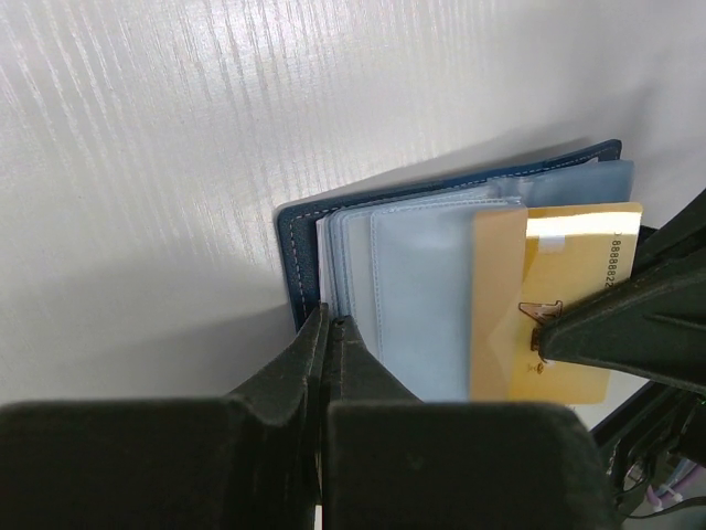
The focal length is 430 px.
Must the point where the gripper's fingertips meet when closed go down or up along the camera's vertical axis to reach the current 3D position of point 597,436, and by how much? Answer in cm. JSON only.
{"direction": "down", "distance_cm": 10.6}

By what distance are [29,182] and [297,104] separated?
71 millimetres

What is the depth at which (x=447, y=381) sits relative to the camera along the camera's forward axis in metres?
0.17

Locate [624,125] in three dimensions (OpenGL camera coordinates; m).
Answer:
(0.137, 0.074, -0.217)

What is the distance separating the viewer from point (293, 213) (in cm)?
13.6

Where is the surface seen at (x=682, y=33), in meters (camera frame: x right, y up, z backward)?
(0.168, 0.121, -0.220)

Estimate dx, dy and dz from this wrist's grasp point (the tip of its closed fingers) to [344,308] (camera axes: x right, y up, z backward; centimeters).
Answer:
(0.3, 0.6, 0.2)

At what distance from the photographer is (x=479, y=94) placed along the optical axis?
0.16m

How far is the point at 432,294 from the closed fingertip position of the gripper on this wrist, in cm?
3.6

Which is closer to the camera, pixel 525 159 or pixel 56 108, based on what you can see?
pixel 56 108

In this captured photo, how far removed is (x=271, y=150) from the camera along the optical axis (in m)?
0.13

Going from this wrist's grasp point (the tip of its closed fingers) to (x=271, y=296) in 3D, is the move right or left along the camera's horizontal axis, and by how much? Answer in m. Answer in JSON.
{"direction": "left", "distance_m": 0.021}

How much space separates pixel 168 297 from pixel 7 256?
0.125 ft

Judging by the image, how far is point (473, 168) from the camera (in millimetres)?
171

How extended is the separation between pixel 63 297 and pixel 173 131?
0.168ft

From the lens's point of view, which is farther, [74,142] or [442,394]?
[442,394]

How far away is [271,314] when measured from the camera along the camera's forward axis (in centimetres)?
14.3

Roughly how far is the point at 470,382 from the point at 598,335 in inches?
1.93

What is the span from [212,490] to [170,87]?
0.10 m

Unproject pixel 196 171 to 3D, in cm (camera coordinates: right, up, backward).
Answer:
(-4.4, 2.7, -11.8)

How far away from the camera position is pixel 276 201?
13.3 centimetres

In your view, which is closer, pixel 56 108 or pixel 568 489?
pixel 568 489

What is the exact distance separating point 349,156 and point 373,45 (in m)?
0.03

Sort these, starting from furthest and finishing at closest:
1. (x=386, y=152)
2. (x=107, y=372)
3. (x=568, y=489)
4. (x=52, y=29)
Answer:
(x=386, y=152) → (x=107, y=372) → (x=52, y=29) → (x=568, y=489)

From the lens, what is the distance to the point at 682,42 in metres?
0.22

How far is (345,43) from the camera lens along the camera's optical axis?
0.13 meters

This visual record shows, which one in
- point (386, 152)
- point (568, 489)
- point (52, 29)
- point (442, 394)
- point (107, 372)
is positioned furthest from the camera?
point (442, 394)
